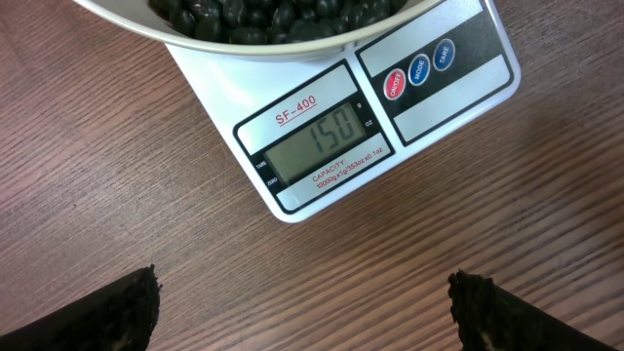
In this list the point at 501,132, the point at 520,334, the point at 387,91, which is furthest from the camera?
the point at 501,132

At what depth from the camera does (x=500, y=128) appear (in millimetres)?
184

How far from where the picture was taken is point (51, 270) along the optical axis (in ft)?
0.63

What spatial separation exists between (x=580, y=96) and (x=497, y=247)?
0.10 meters

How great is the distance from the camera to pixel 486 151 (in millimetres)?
185

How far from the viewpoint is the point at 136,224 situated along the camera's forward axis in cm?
18.8

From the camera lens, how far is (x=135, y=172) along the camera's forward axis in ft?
0.61

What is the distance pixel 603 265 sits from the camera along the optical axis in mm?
193

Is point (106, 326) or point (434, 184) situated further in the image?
point (434, 184)

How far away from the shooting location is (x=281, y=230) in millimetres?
189

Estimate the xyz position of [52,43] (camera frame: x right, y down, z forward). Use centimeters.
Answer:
(-14.8, -7.5, 17.8)

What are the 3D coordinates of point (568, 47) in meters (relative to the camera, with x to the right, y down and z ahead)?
(0.146, -0.074, 0.179)

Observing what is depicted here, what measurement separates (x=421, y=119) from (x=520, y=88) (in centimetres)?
6.8

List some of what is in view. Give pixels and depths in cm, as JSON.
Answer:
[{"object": "display", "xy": [317, 146], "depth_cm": 16.5}]

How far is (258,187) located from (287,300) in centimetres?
7.6

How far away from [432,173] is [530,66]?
0.08m

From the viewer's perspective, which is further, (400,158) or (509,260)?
(509,260)

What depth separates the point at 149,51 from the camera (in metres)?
0.18
